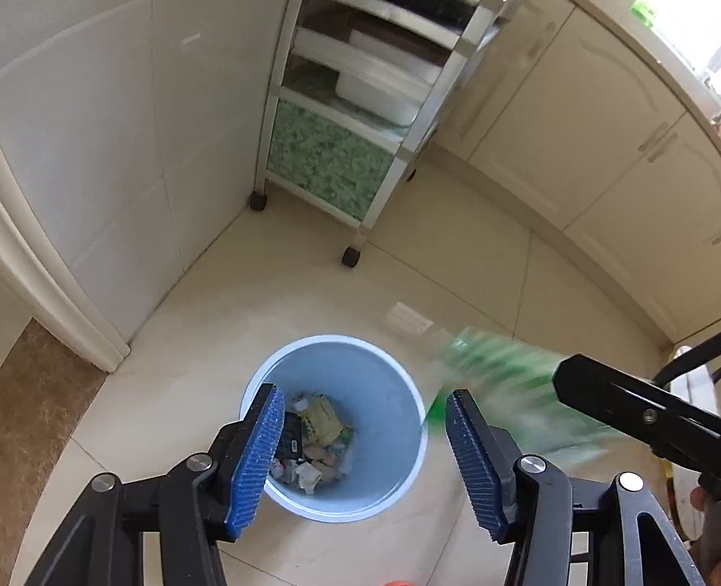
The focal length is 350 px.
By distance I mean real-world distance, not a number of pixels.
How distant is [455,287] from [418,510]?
58.9cm

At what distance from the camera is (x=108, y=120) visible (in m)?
0.307

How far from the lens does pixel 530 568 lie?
4.3 centimetres

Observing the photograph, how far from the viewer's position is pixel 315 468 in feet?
1.918

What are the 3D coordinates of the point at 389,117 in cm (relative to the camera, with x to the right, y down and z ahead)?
(5.3, -32.3, 60.4)

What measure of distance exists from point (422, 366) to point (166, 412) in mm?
579

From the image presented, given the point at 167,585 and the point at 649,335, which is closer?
the point at 167,585

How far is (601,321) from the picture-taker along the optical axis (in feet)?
3.768

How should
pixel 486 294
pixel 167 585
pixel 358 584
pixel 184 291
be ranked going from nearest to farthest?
pixel 167 585 < pixel 358 584 < pixel 184 291 < pixel 486 294

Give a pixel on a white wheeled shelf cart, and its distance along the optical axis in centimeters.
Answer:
(357,98), 59.8 centimeters

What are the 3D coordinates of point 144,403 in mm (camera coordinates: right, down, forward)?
(-437, 219, 610)

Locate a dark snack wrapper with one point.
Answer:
[290,440]

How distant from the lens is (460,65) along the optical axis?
0.459 m

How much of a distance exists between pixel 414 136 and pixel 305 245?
1.342 ft

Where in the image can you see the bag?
[503,380]

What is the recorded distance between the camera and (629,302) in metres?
1.159

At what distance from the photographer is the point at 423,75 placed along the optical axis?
1.651ft

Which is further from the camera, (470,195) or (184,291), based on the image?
(470,195)

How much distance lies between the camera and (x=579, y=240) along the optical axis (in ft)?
3.615

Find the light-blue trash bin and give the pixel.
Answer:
(382, 392)

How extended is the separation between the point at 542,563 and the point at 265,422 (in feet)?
0.263
